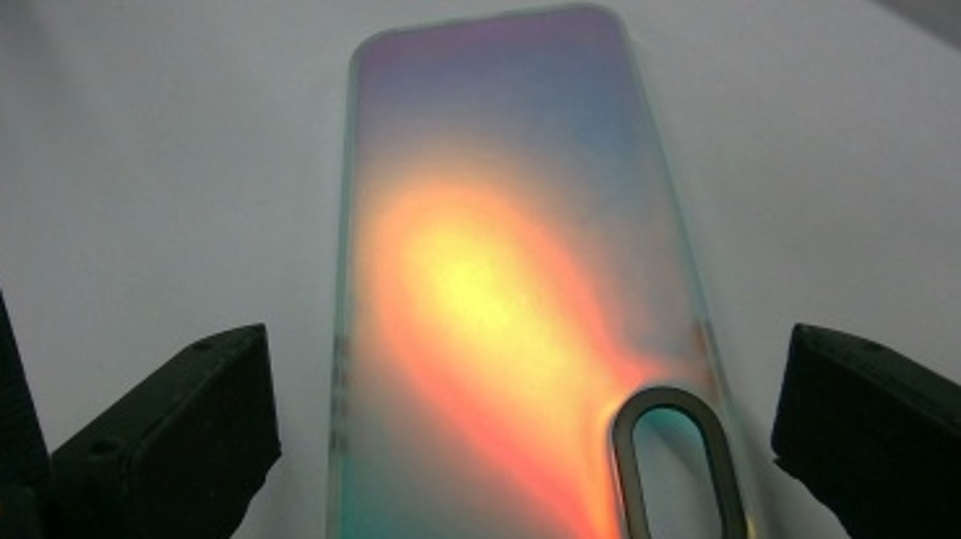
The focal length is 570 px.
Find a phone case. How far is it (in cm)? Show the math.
Pixel: (524, 345)
Opposite edges: (339, 313), (701, 313)
Size in pixels = 701 - 339 = 362 px
Actual size ≈ 7.9 cm
Distance = focal length × actual size / size in pixels = 570 × 7.9 / 362 = 12.4 cm
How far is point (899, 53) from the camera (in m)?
0.150
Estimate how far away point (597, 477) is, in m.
0.107
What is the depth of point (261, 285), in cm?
13.4
